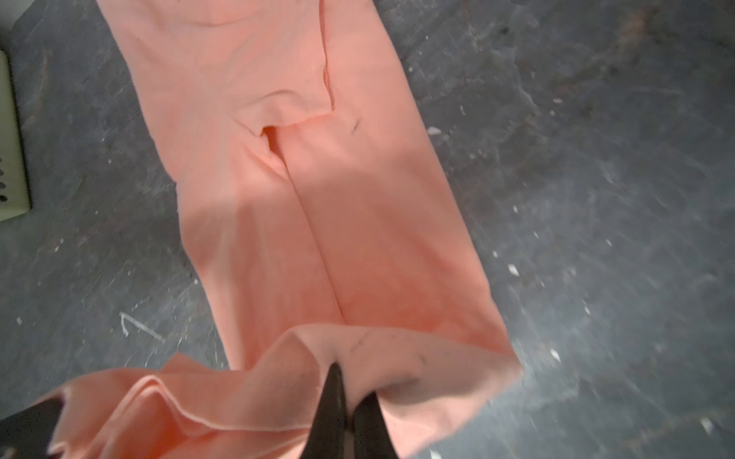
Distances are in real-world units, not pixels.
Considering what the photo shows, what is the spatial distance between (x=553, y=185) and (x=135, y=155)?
1.226ft

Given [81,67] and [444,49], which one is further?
[81,67]

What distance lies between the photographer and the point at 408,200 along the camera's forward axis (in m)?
0.19

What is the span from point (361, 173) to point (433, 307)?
0.348 ft

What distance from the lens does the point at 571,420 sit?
0.544ft

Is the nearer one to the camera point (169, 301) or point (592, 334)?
point (592, 334)

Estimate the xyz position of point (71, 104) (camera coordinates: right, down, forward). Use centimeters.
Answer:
(-32.3, -13.7, 29.7)

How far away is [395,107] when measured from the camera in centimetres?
18.8

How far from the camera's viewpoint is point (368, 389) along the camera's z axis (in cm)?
7.8

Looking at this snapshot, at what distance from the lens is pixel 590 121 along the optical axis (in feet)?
0.52

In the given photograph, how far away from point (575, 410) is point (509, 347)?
5.2 cm

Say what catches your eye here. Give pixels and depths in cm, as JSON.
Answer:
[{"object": "cloth", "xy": [318, 199], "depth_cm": 20.5}]

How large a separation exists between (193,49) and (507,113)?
26.5 centimetres

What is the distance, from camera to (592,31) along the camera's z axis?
15.6 centimetres

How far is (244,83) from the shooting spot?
0.22m

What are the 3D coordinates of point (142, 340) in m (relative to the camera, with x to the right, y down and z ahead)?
(-0.224, 0.111, 0.277)

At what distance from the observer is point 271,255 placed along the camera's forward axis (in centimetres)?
21.4
